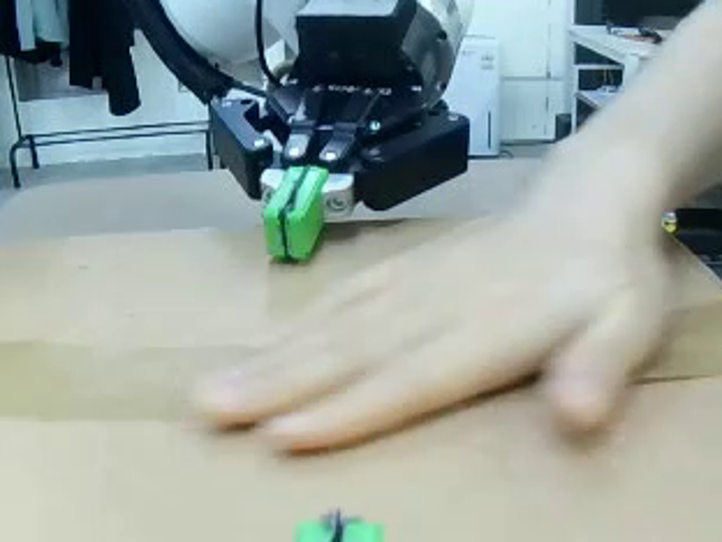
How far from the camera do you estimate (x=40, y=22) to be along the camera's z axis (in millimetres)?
3322

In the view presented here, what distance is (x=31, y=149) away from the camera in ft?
12.473

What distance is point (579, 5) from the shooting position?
152.11 inches

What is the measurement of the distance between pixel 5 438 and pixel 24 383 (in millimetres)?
40

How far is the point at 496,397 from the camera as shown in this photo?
9.40 inches

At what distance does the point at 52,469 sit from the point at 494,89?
3686mm

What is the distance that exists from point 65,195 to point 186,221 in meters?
0.175

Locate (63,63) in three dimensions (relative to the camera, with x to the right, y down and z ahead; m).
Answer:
(-1.329, -0.964, 3.593)

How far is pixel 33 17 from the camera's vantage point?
130.55 inches

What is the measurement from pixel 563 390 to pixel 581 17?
401.1 cm

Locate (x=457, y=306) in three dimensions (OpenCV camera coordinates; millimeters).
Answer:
(28, 10, 243)

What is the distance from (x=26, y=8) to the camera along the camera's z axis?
3293 mm

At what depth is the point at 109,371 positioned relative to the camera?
252mm

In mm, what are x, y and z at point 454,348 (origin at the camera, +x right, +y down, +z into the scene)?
(26, 21, 231)

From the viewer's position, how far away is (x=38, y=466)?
7.67 inches

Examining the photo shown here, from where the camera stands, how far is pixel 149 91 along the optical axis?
3801 millimetres

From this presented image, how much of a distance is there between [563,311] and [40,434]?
0.493 feet
